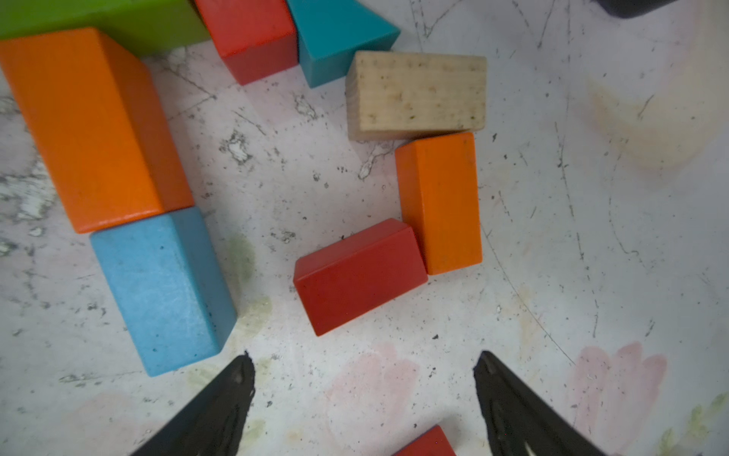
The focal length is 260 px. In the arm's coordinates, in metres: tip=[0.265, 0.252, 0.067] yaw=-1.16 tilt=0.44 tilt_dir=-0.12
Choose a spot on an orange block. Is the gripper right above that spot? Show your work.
Orange block: pixel (82, 87)
Spot straight below the gripper: (341, 311)
Gap right in the image: about -0.091 m
Gap up in the image: about 0.093 m
Image right, in the arm's axes = (cos(yaw), sin(yaw)) = (cos(-1.16), sin(-1.16)) = (0.399, -0.917)
Image up, in the arm's axes = (-sin(yaw), cos(yaw)) = (0.917, 0.399)
Move = gap right * image right + gap up * image up = -0.091 * (0.399, -0.917) + 0.093 * (0.917, 0.399) = (0.049, 0.121) m
New position = tip + move = (0.265, 0.252) + (0.049, 0.121) = (0.314, 0.373) m
Length of the move = sqrt(0.049^2 + 0.121^2) = 0.131 m
Lined up (within 0.02 m)? 0.131 >= 0.02, so no
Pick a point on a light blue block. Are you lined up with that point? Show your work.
Light blue block: pixel (155, 255)
Spot straight below the gripper: (341, 311)
Gap right in the image: about -0.076 m
Gap up in the image: about 0.039 m
Image right, in the arm's axes = (cos(yaw), sin(yaw)) = (cos(-1.16), sin(-1.16)) = (0.399, -0.917)
Image up, in the arm's axes = (-sin(yaw), cos(yaw)) = (0.917, 0.399)
Move = gap right * image right + gap up * image up = -0.076 * (0.399, -0.917) + 0.039 * (0.917, 0.399) = (0.005, 0.085) m
New position = tip + move = (0.265, 0.252) + (0.005, 0.085) = (0.270, 0.337) m
Length of the move = sqrt(0.005^2 + 0.085^2) = 0.085 m
Lined up (within 0.02 m)? 0.085 >= 0.02, so no
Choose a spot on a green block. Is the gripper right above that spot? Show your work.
Green block: pixel (150, 26)
Spot straight below the gripper: (341, 311)
Gap right in the image: about -0.075 m
Gap up in the image: about 0.119 m
Image right, in the arm's axes = (cos(yaw), sin(yaw)) = (cos(-1.16), sin(-1.16)) = (0.399, -0.917)
Image up, in the arm's axes = (-sin(yaw), cos(yaw)) = (0.917, 0.399)
Move = gap right * image right + gap up * image up = -0.075 * (0.399, -0.917) + 0.119 * (0.917, 0.399) = (0.079, 0.116) m
New position = tip + move = (0.265, 0.252) + (0.079, 0.116) = (0.344, 0.368) m
Length of the move = sqrt(0.079^2 + 0.116^2) = 0.140 m
Lined up (within 0.02 m)? 0.140 >= 0.02, so no
